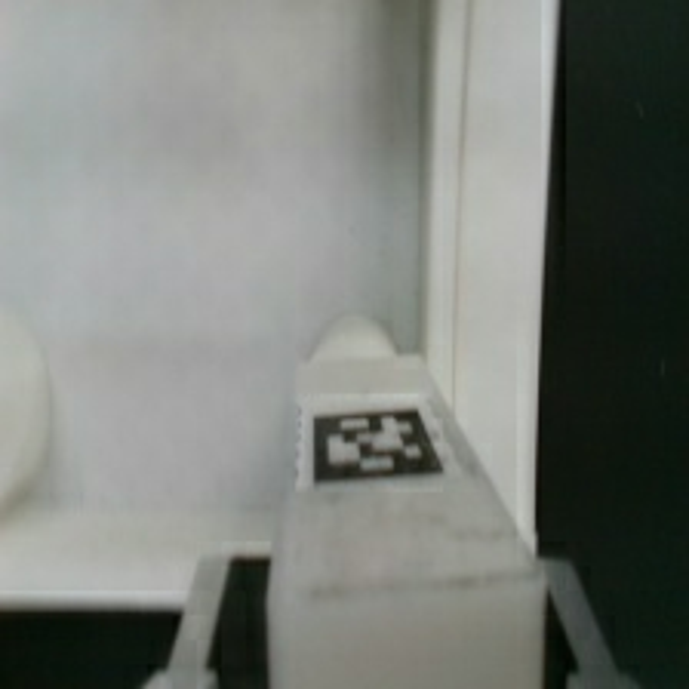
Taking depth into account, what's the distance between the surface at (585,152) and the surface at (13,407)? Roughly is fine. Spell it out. Seven inches
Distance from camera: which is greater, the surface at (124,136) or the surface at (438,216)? The surface at (124,136)
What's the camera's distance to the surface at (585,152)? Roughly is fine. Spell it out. Six inches
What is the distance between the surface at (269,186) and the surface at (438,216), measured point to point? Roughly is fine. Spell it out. Two inches
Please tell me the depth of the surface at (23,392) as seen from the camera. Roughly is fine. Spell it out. Six inches
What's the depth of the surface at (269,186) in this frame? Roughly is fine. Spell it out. Six inches
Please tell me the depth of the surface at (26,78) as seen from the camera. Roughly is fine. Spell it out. Six inches
